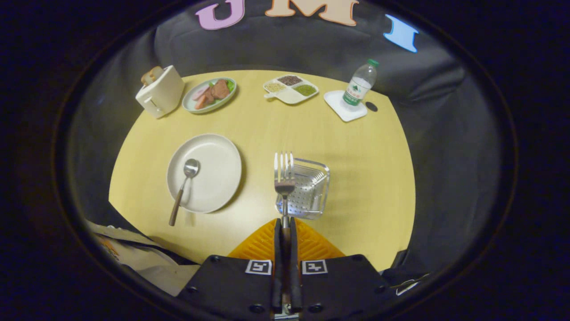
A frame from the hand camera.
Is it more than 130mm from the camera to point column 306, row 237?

no

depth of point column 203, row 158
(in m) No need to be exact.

It's about 0.33m away.

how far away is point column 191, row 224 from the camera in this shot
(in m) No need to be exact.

It's about 0.28m away.

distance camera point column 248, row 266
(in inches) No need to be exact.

About 2in from the camera.

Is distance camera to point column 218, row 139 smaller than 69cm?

yes

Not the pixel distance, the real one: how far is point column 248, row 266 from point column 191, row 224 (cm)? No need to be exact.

They're about 33cm apart.

